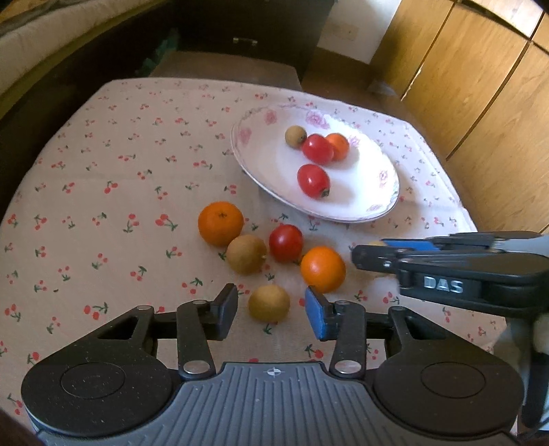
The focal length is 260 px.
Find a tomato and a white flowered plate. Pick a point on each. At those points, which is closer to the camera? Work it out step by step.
Tomato: pixel (287, 239), depth ≈ 19.2 cm
White flowered plate: pixel (364, 180), depth ≈ 28.0 cm
Comparison: 19.2 < 28.0
Answer: tomato
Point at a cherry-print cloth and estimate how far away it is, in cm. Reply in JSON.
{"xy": [100, 236], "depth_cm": 17.0}
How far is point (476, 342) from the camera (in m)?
0.201
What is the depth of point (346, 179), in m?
0.277
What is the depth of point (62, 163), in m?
0.192
